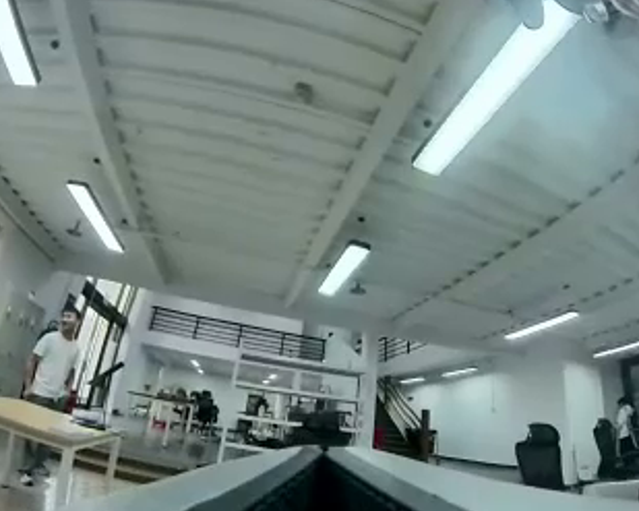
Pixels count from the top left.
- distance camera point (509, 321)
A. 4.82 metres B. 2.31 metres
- A. 4.82 metres
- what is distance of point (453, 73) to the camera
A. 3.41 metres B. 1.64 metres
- B. 1.64 metres
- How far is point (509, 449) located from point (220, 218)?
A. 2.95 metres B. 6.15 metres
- B. 6.15 metres
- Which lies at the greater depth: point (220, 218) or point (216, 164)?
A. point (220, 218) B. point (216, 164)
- A. point (220, 218)
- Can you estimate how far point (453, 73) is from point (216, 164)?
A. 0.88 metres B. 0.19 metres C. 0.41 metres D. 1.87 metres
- D. 1.87 metres
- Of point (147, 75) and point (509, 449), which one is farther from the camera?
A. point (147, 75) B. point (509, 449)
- B. point (509, 449)
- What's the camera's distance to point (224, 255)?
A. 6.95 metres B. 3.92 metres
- B. 3.92 metres
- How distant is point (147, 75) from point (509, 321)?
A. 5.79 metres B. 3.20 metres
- A. 5.79 metres
